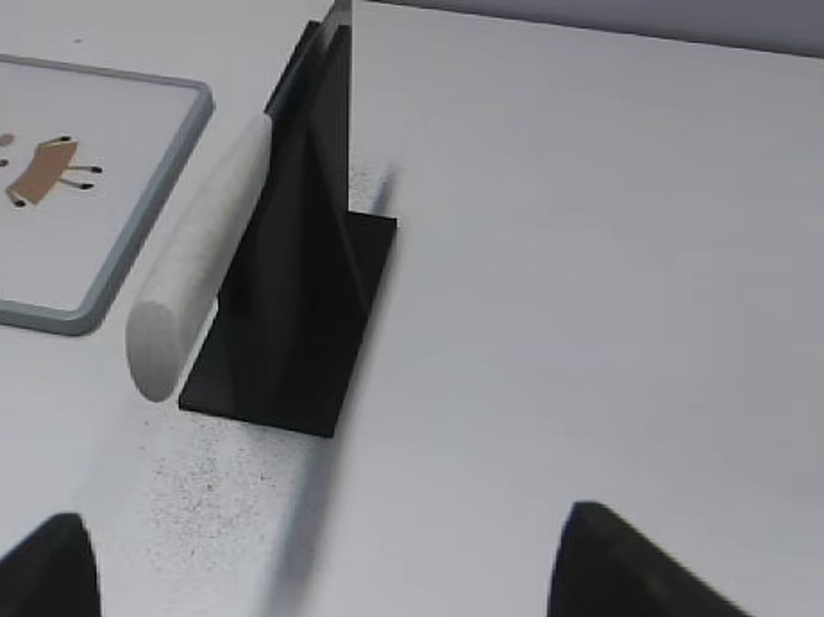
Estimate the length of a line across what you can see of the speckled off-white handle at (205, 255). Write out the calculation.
Physical size ≈ 2.2 cm
Opposite edges: (169, 239), (228, 266)
Size in the image = √((228 - 169)² + (266 - 239)²) = 65 px
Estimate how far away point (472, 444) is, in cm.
40.6
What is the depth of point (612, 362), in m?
0.435
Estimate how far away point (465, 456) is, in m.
0.401
